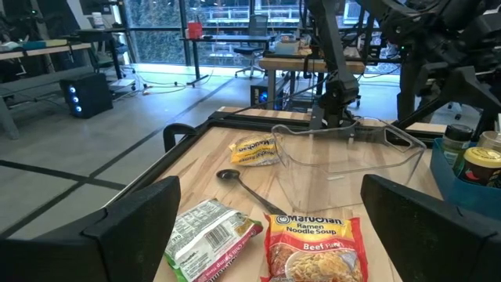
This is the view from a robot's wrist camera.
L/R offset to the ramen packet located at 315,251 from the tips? 7.2cm to the right
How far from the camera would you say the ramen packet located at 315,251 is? ~32.6cm
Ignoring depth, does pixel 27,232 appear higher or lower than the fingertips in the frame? lower
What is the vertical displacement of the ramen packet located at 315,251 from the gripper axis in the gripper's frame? 18.7cm down
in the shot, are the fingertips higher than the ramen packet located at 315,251 yes
